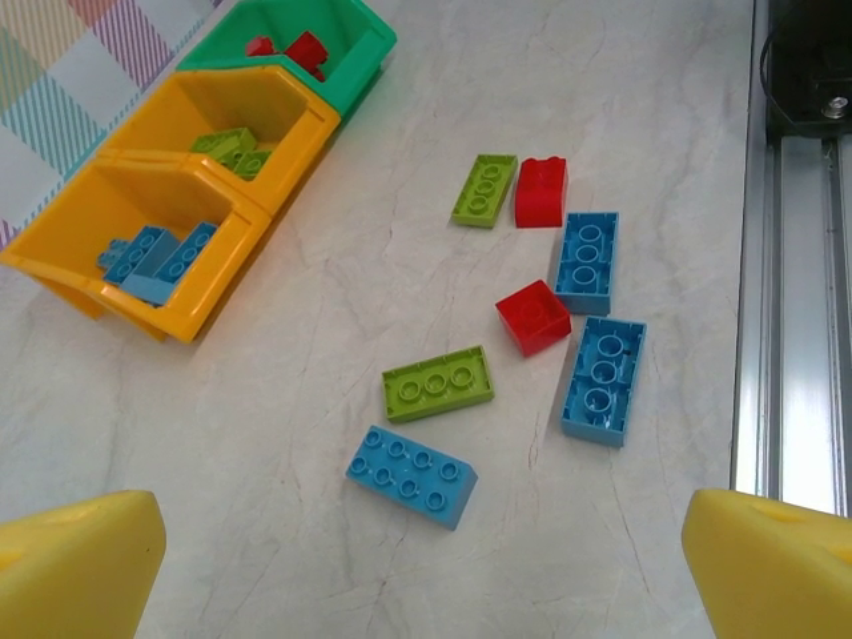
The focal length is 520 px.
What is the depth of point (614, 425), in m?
0.264
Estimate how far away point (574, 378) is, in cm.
27.2
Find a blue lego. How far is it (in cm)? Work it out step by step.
Pixel: (416, 475)
Opposite edges: (360, 447), (466, 500)
Size in the image = sqrt((466 - 360)^2 + (500 - 447)^2) = 119 px
True size ≈ 6.5 cm
Distance from the camera = focal length * true size / size in the image = 520 * 6.5 / 119 = 28.4 cm
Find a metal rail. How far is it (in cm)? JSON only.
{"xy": [791, 451], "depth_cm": 24.4}
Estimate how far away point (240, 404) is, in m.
0.357
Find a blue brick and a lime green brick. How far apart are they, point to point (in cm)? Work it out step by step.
Blue brick: at (587, 260), depth ≈ 32.2 cm
Lime green brick: at (447, 382), depth ≈ 30.8 cm
Gap in the image plane ≈ 11.4 cm
Depth gap = 32.2 - 30.8 = 1.4 cm
Distance = sqrt(gap in the image plane^2 + depth gap^2) = sqrt(11.4^2 + 1.4^2) = 11.5 cm
